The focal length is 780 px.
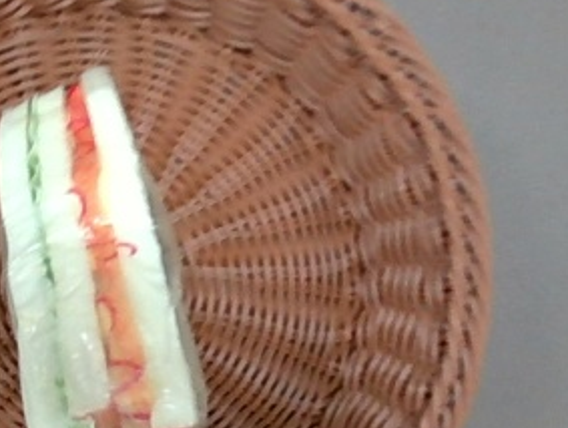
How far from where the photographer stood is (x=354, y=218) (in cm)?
33.4

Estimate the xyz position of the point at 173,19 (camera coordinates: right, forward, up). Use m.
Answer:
(-0.045, 0.317, 0.078)

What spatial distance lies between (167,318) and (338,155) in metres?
0.131

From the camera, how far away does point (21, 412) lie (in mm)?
315

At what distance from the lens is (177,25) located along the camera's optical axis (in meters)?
0.318

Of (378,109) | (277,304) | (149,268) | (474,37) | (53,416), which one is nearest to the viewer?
(53,416)

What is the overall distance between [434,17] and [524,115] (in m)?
0.058

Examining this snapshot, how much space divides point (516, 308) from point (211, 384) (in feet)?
0.462

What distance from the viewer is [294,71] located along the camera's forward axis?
31.8 centimetres

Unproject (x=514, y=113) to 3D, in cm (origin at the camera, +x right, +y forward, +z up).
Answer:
(9.7, 35.7, 4.2)

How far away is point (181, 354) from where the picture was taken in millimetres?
221

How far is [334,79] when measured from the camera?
1.008 feet

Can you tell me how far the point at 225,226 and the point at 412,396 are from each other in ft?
0.325

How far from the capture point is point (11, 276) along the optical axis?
23.3cm

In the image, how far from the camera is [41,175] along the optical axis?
0.247 metres

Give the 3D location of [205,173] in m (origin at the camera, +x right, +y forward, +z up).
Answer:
(-0.033, 0.318, 0.016)

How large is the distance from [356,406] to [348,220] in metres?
0.078

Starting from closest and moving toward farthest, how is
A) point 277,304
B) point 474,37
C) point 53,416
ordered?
point 53,416, point 277,304, point 474,37

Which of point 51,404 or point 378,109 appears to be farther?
point 378,109

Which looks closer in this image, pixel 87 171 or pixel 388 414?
pixel 87 171

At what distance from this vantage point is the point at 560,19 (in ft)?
1.173

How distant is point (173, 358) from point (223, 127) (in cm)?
12.7

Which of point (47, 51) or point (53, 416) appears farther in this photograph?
point (47, 51)
